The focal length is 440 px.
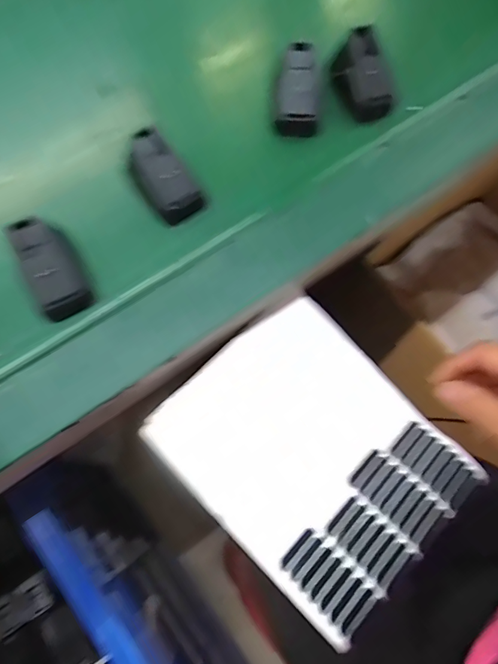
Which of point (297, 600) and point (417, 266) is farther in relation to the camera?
point (417, 266)

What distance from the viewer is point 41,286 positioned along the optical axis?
11.95 inches

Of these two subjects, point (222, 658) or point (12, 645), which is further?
point (222, 658)

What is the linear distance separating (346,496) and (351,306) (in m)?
0.388

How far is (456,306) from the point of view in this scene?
0.759 m

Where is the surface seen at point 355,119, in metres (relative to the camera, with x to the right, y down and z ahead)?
(0.093, -0.186, 0.385)

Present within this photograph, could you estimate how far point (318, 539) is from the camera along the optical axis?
319 mm

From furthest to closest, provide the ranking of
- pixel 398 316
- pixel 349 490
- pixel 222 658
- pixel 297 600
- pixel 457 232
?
pixel 457 232
pixel 398 316
pixel 222 658
pixel 349 490
pixel 297 600

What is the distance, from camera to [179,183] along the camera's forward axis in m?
0.338

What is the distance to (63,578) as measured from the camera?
1.127 feet

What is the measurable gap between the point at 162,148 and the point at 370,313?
43.3 centimetres

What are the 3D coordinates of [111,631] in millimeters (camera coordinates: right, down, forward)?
(-106, 231, 340)

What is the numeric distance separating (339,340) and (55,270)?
0.740 feet

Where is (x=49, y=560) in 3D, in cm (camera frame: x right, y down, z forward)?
(-15.5, 17.8, 34.4)

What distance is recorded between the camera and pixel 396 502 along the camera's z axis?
330 mm

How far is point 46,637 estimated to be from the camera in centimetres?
45.2

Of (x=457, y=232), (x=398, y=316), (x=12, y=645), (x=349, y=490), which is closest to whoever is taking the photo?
(x=349, y=490)

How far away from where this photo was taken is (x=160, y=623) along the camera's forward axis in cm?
47.7

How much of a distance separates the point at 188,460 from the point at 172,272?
0.465 feet

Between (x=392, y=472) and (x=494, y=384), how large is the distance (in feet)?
0.323

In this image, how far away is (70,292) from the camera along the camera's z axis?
0.311m

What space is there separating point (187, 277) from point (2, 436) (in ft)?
0.547

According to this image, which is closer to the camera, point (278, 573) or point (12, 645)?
point (278, 573)
